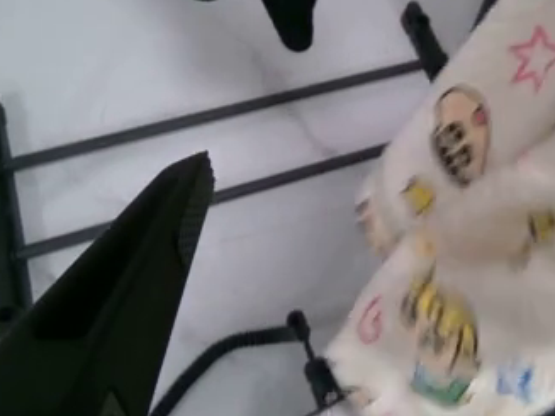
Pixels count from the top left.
How far back from the lens is point (2,170)? I need it in cm.

87.4cm

44cm: is point (50,187) farther than that from the camera? True or false?

true

depth check: point (17,50) vs point (257,289), which is farther

point (17,50)

Depth to point (280,185), please. I need it in cm.

87.6cm

Find the distance between point (51,56) and the camera. I need it in cm.

97.8cm

Determine the distance from point (257,289) to point (17,50). I need it in cm.

57.0cm

Tell me how far into the scene point (9,145) sits, measured from the camera. I need it in cm.

91.2cm

